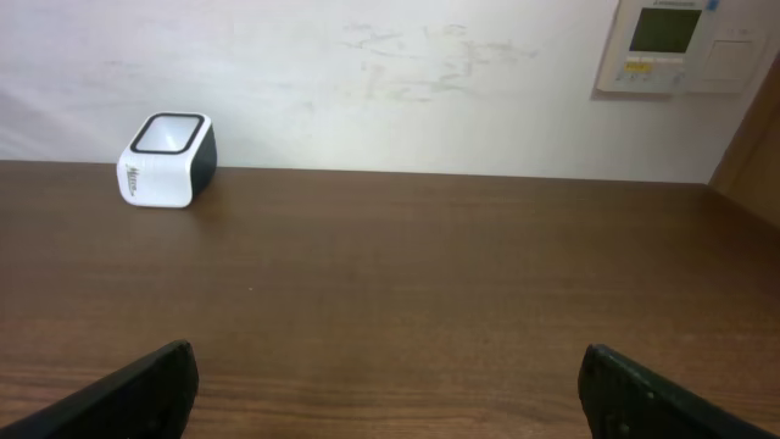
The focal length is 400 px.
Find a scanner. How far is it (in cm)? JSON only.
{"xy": [167, 159], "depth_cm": 47.8}
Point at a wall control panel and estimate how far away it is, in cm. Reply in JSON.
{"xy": [677, 45], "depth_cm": 55.4}
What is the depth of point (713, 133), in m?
0.622
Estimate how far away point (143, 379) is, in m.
0.075
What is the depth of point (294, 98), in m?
0.580
